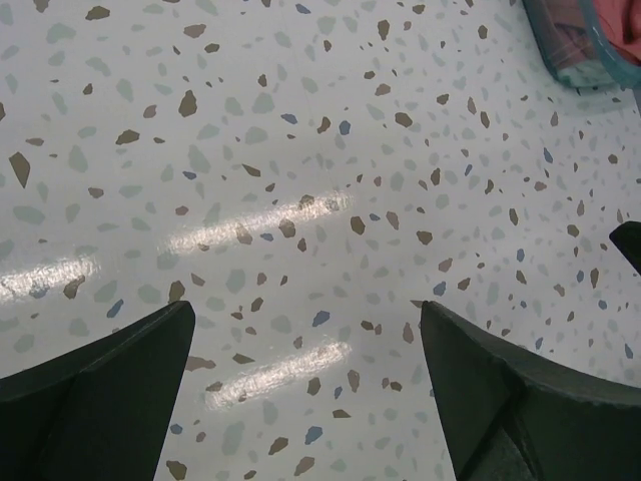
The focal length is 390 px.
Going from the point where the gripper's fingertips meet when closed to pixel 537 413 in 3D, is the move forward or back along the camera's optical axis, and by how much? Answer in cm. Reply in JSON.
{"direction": "back", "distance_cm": 8.0}

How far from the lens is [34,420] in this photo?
0.067m

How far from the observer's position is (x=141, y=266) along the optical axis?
0.314 metres

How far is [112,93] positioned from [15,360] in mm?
217

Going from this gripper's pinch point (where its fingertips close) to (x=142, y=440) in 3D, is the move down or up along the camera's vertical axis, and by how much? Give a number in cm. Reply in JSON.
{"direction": "down", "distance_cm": 3.0}

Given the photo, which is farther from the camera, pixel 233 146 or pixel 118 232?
pixel 233 146

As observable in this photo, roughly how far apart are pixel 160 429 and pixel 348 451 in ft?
0.925

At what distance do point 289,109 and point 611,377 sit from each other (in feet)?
1.656

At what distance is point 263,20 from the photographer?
373mm

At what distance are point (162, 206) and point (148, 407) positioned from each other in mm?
243

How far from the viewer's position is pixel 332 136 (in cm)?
38.6

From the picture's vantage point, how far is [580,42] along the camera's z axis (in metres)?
0.455

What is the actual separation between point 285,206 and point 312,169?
0.046m

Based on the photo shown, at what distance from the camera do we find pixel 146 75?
33.0 centimetres

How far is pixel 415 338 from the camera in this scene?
39.4 centimetres

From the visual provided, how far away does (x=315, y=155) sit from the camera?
37.7 cm

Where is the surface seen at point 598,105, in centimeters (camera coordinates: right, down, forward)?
(37.5, -19.1, 53.4)

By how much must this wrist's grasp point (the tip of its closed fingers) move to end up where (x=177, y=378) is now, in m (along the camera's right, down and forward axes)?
(-0.042, 0.021, -0.017)

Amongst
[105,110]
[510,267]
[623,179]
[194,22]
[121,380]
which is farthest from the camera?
[623,179]

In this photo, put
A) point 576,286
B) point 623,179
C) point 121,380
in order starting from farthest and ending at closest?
point 623,179 > point 576,286 > point 121,380

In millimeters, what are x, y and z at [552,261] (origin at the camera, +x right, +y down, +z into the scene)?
(275, 21, 472)

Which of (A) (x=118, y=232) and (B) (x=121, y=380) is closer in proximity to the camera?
(B) (x=121, y=380)

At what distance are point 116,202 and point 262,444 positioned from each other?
23.5cm

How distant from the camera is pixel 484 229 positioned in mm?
440

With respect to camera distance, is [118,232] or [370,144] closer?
[118,232]

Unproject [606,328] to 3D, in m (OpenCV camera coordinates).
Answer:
(0.356, 0.108, 0.492)

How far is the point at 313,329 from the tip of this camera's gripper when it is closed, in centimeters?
21.7
